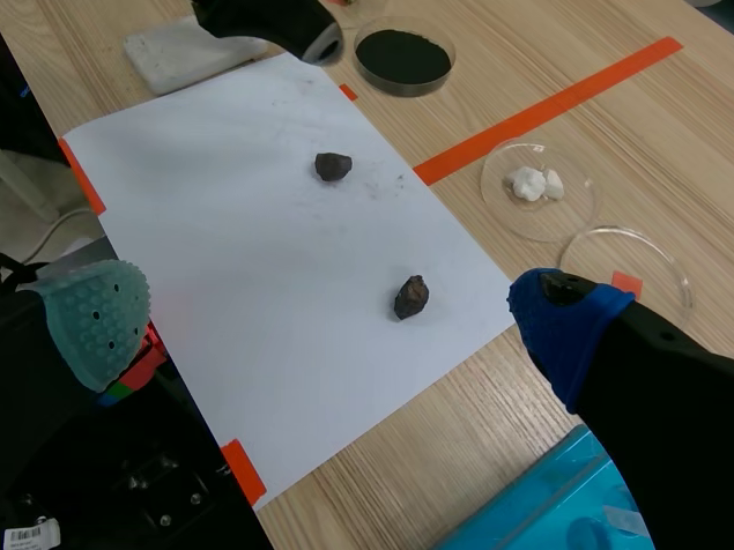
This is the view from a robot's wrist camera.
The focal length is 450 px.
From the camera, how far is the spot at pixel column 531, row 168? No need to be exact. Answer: Approximately 34 centimeters.
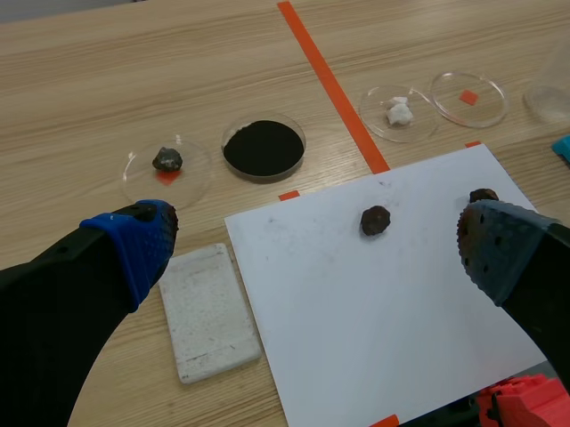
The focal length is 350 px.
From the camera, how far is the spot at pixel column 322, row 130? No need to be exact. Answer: Approximately 39 centimeters.
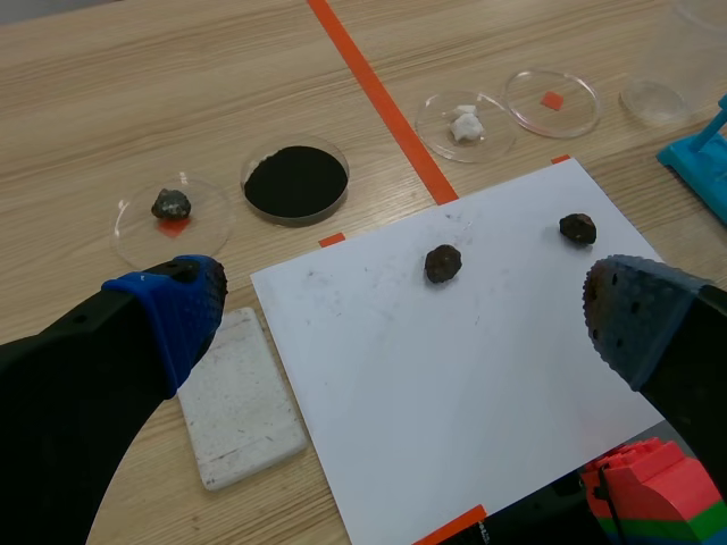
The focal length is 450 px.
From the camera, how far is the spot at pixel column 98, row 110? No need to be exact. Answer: Approximately 41 centimeters.
